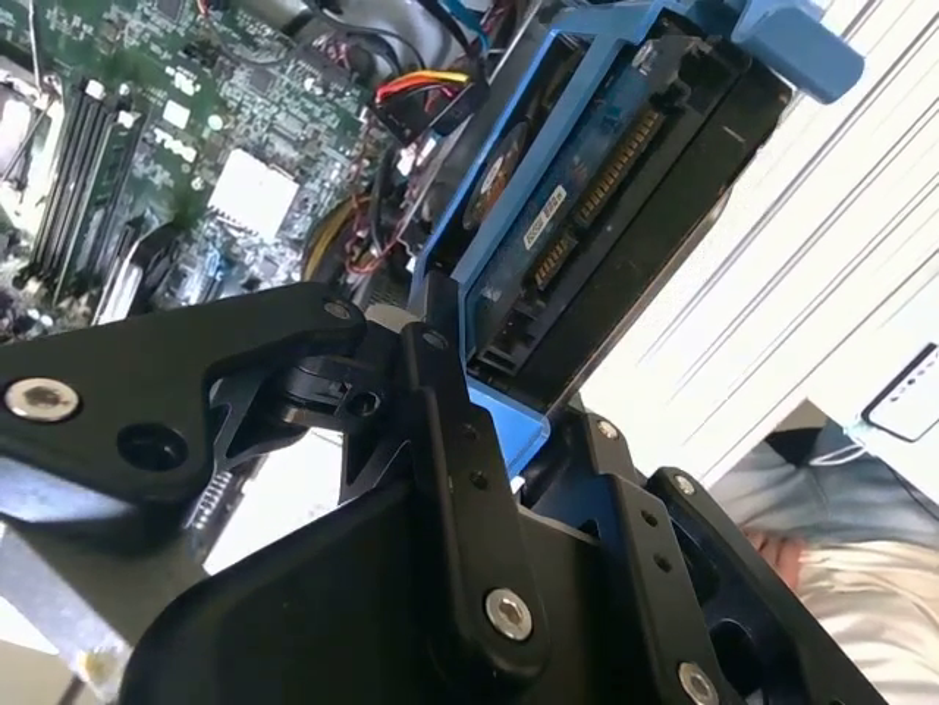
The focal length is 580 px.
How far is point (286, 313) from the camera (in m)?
0.097
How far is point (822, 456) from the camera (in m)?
0.718
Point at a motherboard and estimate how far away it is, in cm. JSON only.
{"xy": [210, 132], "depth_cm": 35.8}
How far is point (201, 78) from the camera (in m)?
0.344
